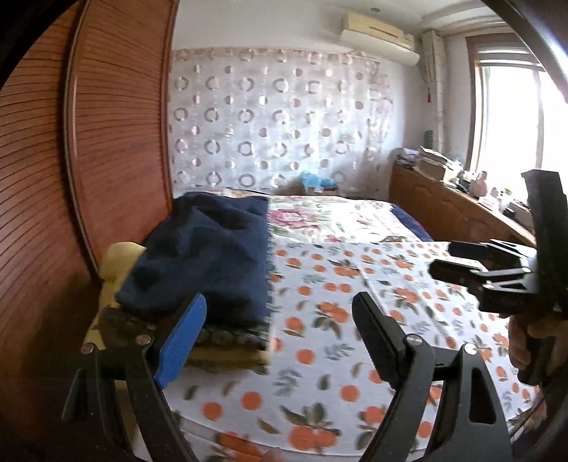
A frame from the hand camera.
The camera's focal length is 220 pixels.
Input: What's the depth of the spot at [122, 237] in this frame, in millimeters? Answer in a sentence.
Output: The range from the camera to the spot at [122, 237] is 677 millimeters.
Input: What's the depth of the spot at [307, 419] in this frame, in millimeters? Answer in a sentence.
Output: The range from the camera to the spot at [307, 419] is 141 millimeters.
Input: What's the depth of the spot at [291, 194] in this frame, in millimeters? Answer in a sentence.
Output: The range from the camera to the spot at [291, 194] is 2061 millimeters.
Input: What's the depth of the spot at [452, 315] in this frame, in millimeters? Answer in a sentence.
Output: The range from the camera to the spot at [452, 315] is 237 millimeters.
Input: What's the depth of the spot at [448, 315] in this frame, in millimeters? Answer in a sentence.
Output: The range from the camera to the spot at [448, 315] is 239 millimeters.
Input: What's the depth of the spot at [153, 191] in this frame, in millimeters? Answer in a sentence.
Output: The range from the camera to the spot at [153, 191] is 916 millimeters.
